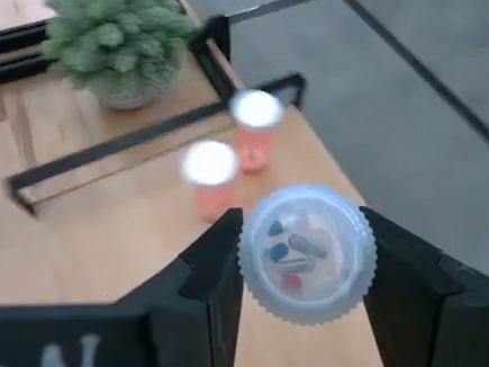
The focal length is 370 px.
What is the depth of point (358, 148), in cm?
135.9
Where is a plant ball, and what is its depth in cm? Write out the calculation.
Position in the image: (121, 45)
Opposite edges: (47, 38), (190, 38)
Apparent size = 190 - 47 = 143 px
True size ≈ 14.1 cm
Depth = focal length · true size / apparent size = 370 · 14.1 / 143 = 36.5 cm
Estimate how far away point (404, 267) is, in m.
0.072
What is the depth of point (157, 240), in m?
0.221
